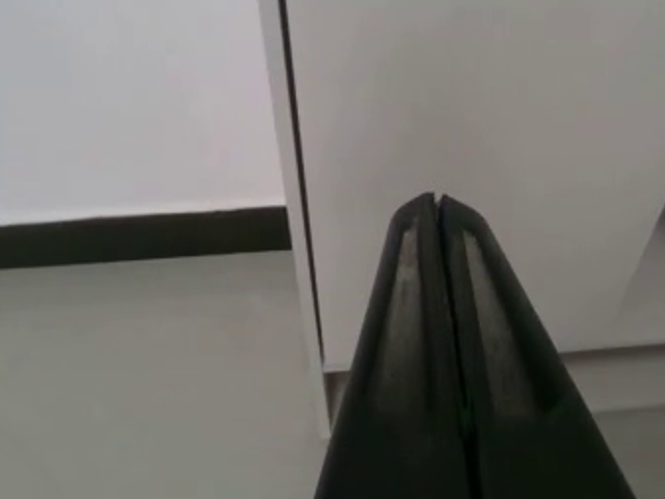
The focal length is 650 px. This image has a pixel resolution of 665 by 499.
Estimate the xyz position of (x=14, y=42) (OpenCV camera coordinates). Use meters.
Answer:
(-0.307, -0.201, 0.648)

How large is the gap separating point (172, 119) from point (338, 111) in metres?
0.391

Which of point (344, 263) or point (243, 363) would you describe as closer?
point (344, 263)

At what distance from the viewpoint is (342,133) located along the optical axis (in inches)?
15.13

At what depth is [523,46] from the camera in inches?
13.76

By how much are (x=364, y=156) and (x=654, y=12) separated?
0.599 feet

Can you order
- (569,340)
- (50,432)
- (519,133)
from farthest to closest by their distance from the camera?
(50,432), (569,340), (519,133)

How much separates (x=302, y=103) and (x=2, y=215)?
0.572m

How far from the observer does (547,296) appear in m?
0.518

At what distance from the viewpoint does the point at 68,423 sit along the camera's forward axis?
0.725m

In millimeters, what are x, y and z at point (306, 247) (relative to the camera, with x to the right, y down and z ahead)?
(-17, -2, 451)

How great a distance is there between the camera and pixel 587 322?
555mm

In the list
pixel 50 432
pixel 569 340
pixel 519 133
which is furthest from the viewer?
pixel 50 432

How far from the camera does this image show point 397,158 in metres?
0.402

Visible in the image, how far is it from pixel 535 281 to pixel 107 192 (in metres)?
0.516

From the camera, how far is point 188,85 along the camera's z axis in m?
0.686

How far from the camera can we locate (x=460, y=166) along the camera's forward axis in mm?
410

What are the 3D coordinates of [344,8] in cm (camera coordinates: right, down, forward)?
(0.6, -12.2, 32.6)

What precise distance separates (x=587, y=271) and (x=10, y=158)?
2.032ft

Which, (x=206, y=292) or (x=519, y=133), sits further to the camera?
(x=206, y=292)

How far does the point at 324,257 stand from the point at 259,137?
1.020 ft

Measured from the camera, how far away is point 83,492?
2.225 ft

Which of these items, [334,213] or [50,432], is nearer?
[334,213]
